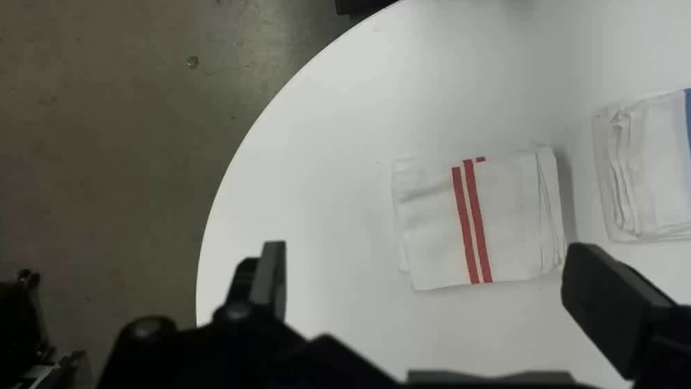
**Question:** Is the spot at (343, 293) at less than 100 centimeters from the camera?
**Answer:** Yes.

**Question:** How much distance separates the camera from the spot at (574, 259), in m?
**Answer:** It's roughly 0.158 meters from the lens.

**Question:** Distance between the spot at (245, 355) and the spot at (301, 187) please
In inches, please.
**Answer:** ~22.2 inches

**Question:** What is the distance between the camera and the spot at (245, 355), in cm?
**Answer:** Its depth is about 10.2 centimeters.

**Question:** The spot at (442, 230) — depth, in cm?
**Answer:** Estimated at 61.5 centimeters.

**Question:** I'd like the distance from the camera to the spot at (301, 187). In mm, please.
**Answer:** The depth is 664 millimeters.

